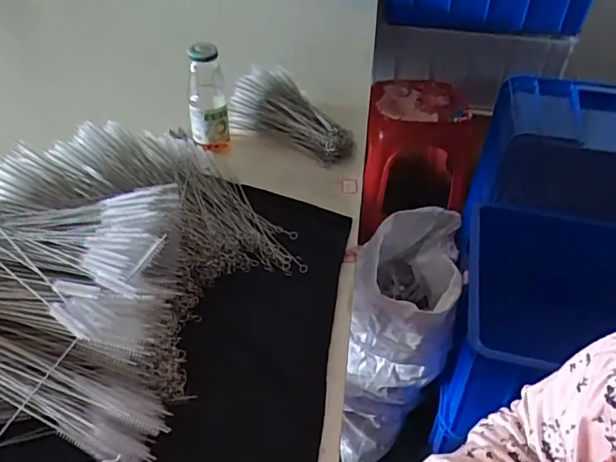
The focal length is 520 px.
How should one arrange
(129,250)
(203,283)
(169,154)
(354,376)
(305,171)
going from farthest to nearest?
(354,376), (305,171), (169,154), (203,283), (129,250)

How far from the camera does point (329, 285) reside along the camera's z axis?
24.80 inches

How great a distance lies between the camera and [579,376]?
0.32m

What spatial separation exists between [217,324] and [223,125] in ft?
1.18

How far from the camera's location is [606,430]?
0.947ft

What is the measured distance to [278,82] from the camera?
87.8 cm

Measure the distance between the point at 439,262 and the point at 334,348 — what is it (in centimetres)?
46.1

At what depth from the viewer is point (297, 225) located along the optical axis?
0.71m

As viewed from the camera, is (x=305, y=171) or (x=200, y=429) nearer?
(x=200, y=429)

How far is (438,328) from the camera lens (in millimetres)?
839

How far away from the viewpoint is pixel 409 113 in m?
1.48

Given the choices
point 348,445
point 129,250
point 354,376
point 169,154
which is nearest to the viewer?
point 129,250

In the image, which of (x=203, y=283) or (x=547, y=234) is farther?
(x=547, y=234)

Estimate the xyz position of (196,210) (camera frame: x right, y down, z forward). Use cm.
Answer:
(-13.7, -2.6, 64.2)

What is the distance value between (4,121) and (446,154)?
118.4 cm

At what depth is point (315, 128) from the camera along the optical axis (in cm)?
83.3

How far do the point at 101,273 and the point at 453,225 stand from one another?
33.16 inches

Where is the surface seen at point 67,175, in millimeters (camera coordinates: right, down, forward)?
(-294, -68, 635)

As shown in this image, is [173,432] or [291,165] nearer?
[173,432]

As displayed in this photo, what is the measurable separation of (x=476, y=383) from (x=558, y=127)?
59.9cm

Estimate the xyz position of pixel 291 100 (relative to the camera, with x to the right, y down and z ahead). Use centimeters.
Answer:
(-2.7, -21.6, 86.2)

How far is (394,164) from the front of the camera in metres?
1.52

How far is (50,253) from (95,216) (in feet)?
0.18
